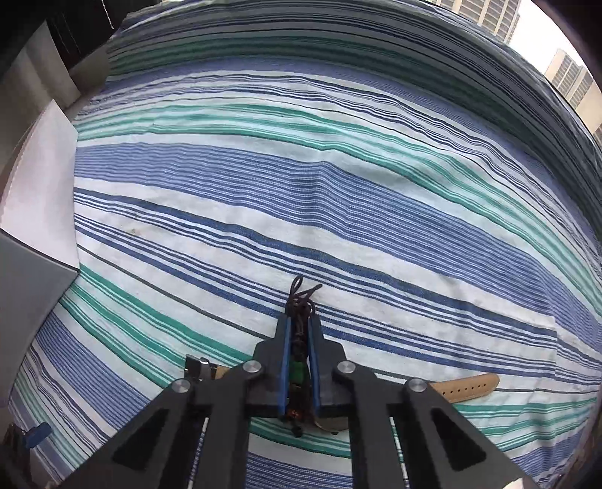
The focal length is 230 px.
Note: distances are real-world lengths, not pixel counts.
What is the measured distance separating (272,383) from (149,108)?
329 mm

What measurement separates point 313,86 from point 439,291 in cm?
23.1

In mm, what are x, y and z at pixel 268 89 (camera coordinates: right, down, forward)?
(-33, -182, 197)

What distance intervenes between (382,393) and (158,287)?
144 millimetres

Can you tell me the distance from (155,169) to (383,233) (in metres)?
0.195

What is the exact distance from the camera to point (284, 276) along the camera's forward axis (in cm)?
13.6

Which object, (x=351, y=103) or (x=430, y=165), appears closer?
(x=430, y=165)

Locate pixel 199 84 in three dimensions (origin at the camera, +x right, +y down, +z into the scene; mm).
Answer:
(-127, -224, 212)

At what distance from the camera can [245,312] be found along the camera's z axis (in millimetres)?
130

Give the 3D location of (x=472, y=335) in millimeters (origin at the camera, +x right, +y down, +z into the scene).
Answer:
(122, 53, 122)

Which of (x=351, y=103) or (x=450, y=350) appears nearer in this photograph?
(x=450, y=350)

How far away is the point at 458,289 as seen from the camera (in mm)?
132

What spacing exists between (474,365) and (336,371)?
0.122 metres

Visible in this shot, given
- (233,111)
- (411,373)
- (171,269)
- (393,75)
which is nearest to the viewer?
(411,373)

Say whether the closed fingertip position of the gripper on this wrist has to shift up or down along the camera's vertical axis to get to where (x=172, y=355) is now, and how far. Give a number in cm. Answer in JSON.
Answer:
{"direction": "down", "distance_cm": 2.5}

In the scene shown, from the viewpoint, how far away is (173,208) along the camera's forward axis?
0.502ft

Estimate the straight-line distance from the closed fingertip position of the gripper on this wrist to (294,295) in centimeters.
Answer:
1.6

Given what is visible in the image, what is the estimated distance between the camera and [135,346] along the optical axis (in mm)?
122

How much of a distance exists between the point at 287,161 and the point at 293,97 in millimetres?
92

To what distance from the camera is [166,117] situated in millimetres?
192

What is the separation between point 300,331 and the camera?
115mm

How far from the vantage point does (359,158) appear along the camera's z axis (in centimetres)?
16.0

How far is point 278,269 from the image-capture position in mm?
138

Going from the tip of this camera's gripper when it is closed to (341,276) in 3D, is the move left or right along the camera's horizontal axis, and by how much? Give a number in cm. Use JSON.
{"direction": "right", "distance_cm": 2.4}

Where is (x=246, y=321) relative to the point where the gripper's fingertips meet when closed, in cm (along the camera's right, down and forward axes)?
(-3.1, 0.0, -0.1)

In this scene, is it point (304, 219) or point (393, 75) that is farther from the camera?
point (393, 75)

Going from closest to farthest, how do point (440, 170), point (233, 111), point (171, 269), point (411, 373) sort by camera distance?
point (411, 373) < point (171, 269) < point (440, 170) < point (233, 111)
